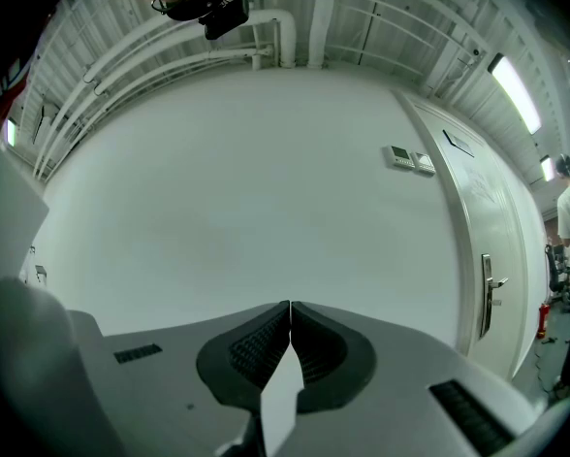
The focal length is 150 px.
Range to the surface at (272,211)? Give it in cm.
33.7cm
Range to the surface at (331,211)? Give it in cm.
33.8cm
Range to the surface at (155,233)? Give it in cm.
32.0cm
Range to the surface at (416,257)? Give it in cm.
29.9cm
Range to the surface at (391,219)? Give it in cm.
33.1cm
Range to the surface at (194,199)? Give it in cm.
34.7cm
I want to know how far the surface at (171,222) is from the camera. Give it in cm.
32.8cm
